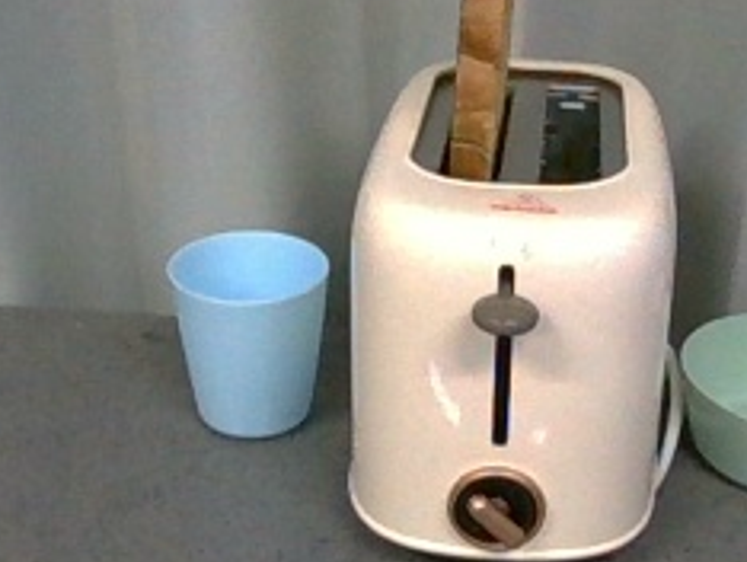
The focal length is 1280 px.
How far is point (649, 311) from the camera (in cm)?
49.7
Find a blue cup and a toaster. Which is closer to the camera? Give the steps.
Blue cup: at (244, 349), depth ≈ 61.9 cm
Toaster: at (512, 298), depth ≈ 46.6 cm
Comparison: 46.6 < 61.9
Closer to the camera: toaster
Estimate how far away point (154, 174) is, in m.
0.714
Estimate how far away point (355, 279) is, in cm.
50.8
